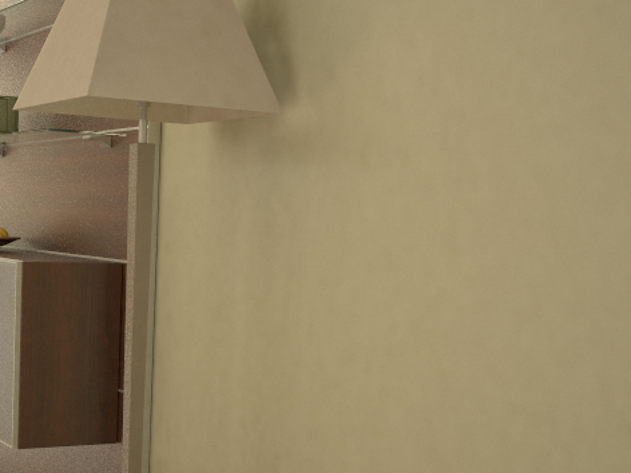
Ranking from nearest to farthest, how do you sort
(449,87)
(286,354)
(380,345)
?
(449,87), (380,345), (286,354)

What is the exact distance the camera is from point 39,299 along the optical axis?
11.5ft

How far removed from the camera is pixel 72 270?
357cm

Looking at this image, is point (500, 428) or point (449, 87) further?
point (449, 87)

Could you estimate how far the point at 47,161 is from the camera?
4.24m

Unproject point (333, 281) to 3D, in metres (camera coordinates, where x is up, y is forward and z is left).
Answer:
(-0.10, 2.75, -0.04)

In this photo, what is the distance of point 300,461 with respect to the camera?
284cm

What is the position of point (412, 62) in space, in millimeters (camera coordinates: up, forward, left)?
(361, 2535, -200)

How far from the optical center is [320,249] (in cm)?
280

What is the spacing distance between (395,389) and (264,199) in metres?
0.71

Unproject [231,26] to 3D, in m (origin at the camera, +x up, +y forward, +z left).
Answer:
(0.49, 2.84, 0.20)

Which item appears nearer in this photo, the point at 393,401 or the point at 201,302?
the point at 393,401

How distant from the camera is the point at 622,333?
6.65 ft

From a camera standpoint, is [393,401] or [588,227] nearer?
[588,227]

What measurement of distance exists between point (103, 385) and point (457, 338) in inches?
62.7

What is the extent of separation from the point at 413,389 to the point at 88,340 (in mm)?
1434

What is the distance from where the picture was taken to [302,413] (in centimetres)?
284

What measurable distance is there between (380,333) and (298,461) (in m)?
0.46

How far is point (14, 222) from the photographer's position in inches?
179

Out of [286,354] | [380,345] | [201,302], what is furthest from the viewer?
[201,302]

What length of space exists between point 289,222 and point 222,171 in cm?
38

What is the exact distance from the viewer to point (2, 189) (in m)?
4.67

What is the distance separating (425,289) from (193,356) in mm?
1061
